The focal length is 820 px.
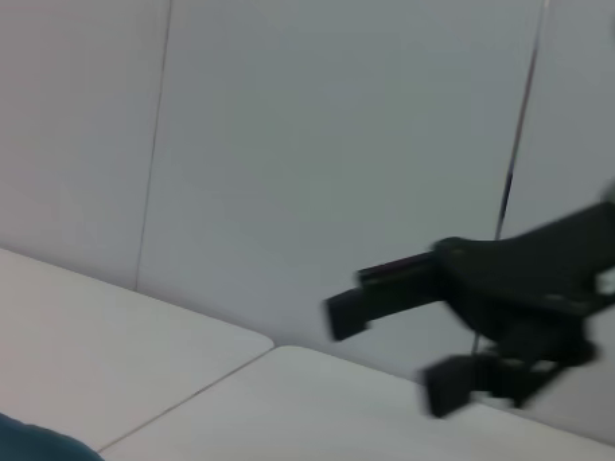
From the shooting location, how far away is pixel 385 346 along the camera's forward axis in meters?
0.823

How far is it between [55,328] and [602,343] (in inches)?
19.69

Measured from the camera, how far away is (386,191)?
0.801 m

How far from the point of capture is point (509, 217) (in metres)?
0.759

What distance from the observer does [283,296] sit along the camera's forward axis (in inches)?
33.90

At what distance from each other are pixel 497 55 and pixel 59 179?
0.518m

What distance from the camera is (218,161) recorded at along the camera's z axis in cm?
87.2

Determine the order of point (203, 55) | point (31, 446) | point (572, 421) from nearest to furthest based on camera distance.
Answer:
point (31, 446), point (572, 421), point (203, 55)

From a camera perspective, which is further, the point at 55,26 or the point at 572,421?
the point at 55,26

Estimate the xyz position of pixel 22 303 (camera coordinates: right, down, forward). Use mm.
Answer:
(-288, 73, 830)

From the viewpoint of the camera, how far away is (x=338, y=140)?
0.814m

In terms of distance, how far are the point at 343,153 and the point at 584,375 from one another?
0.303 m

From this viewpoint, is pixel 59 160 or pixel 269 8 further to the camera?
pixel 59 160

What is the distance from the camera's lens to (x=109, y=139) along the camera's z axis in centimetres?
92.3

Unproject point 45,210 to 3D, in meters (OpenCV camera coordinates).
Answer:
(-0.312, -0.024, 0.971)

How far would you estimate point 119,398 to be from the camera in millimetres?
659

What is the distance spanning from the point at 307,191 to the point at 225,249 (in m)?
0.117

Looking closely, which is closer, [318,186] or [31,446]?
[31,446]

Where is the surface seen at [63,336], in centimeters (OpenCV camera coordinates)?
(-22.6, 9.9, 76.3)

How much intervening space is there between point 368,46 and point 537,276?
1.385 ft

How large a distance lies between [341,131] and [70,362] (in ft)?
1.098

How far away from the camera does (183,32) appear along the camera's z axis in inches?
34.17

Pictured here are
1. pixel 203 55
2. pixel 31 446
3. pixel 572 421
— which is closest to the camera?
pixel 31 446
